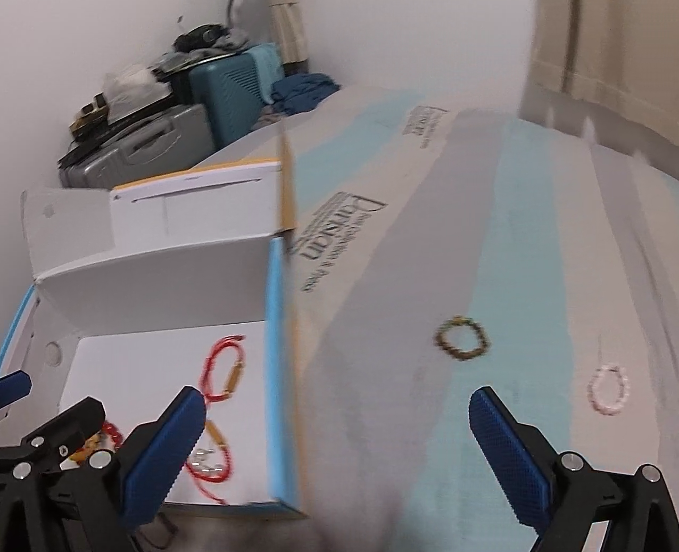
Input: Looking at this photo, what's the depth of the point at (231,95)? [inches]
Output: 35.1
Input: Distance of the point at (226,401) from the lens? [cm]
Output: 30.1
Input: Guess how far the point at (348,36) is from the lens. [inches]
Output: 38.7
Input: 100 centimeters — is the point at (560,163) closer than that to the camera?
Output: Yes.
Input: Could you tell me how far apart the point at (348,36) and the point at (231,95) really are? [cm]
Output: 49.6
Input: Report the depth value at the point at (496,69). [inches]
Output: 33.5
